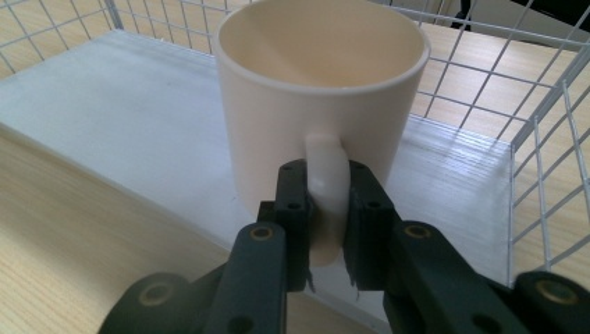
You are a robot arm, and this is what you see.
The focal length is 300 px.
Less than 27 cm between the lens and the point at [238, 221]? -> Yep.
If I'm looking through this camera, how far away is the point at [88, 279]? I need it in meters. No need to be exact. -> About 0.16 m.
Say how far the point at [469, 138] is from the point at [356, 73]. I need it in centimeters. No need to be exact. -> About 10 cm.
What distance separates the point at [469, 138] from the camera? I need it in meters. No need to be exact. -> About 0.21 m.
